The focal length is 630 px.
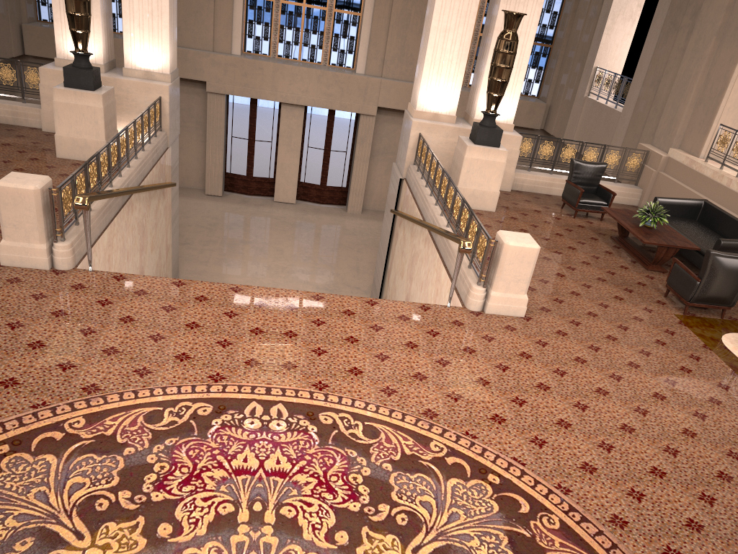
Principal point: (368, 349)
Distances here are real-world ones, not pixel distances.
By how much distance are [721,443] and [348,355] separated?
3.25 metres

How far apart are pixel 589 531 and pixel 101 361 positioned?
3.83 meters

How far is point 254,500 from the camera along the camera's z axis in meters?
3.98

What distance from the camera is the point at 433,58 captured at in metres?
10.4

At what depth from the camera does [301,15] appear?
16.4 m

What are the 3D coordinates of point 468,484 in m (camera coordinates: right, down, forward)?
(0.70, 0.94, 4.42)

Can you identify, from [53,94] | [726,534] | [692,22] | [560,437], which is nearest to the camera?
[726,534]

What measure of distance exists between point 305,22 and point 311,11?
0.32 metres

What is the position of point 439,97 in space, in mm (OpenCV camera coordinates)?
(1199, -4270, 10728)

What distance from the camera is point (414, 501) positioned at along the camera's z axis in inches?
165

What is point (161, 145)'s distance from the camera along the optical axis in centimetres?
1004

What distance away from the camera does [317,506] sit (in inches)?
158

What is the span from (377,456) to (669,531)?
80.6 inches

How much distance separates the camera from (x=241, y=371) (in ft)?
17.0

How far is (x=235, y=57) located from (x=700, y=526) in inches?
606

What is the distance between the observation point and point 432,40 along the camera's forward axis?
10271 millimetres

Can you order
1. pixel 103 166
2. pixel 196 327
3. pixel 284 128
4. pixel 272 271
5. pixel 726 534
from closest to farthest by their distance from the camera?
pixel 726 534 < pixel 196 327 < pixel 103 166 < pixel 272 271 < pixel 284 128

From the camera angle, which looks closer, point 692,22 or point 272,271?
point 692,22

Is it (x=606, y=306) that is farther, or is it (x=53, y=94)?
(x=53, y=94)

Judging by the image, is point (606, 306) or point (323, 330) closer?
point (323, 330)

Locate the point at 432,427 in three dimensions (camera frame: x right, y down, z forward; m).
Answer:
(0.50, 0.60, 4.93)

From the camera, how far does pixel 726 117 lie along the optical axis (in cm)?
1059

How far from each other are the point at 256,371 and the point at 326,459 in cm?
118
